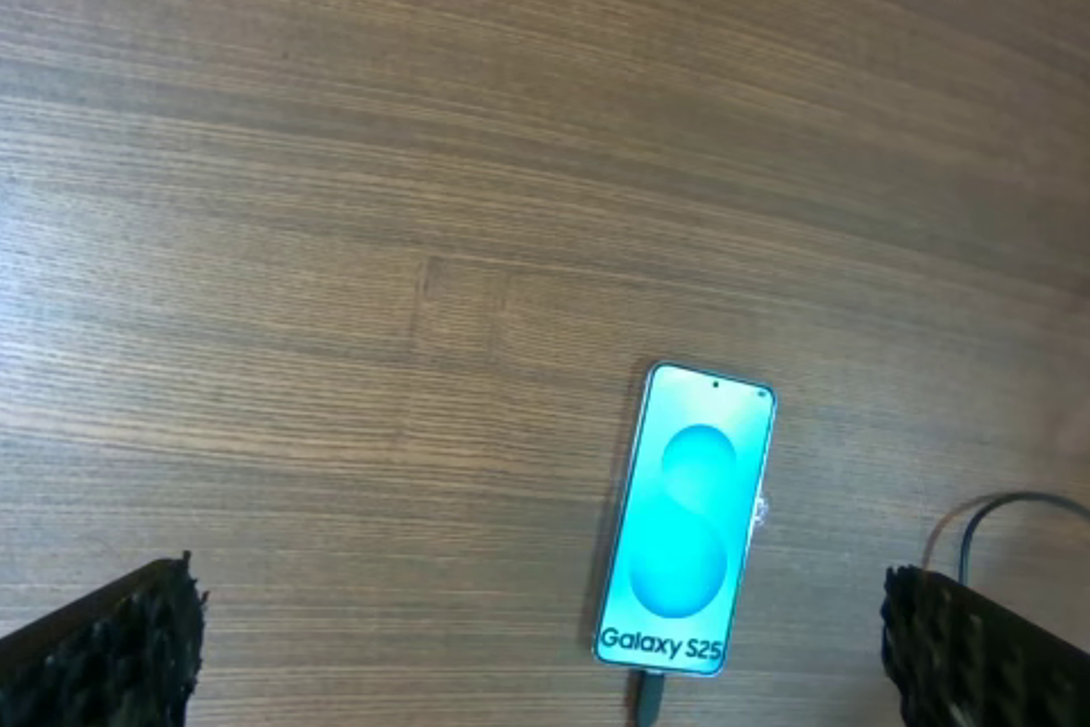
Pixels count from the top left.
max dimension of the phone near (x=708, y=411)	14.5 centimeters.
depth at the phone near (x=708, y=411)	36.2 centimeters.
